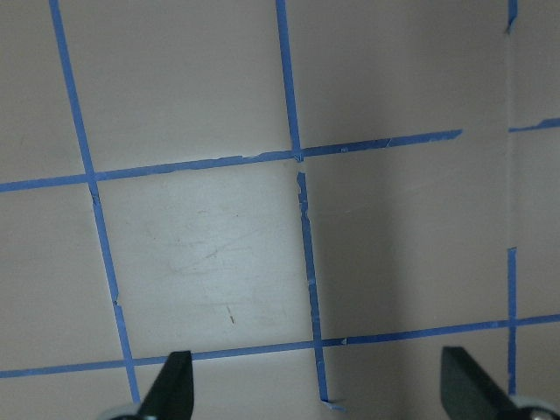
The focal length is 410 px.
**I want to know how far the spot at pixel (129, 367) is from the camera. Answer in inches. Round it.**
21 in.

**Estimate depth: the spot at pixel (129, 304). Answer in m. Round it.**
0.51 m.

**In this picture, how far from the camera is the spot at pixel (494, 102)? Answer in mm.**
452 mm.

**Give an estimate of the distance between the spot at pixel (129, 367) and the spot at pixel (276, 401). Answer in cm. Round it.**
20 cm.

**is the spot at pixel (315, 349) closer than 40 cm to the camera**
No.

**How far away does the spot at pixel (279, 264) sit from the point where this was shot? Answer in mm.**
498 mm.

